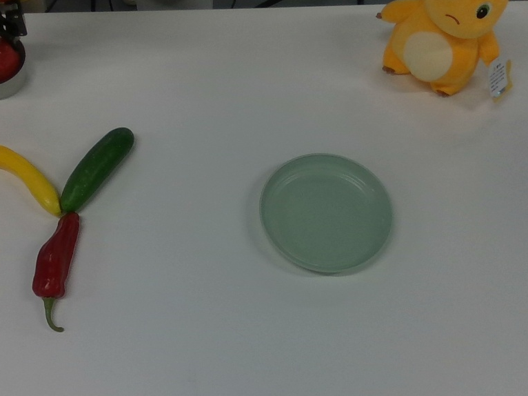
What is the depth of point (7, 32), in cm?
93.1
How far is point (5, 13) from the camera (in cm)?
89.7
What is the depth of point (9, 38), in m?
0.948
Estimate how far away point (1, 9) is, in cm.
88.9
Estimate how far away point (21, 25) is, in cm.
91.9
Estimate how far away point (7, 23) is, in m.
0.941
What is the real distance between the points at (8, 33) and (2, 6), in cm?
5.1
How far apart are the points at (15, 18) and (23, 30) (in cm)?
3.3
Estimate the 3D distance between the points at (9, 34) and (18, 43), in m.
0.040
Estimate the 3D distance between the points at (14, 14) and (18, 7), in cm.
1.5
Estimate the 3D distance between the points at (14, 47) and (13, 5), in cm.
9.4
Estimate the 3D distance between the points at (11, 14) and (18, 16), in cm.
1.2
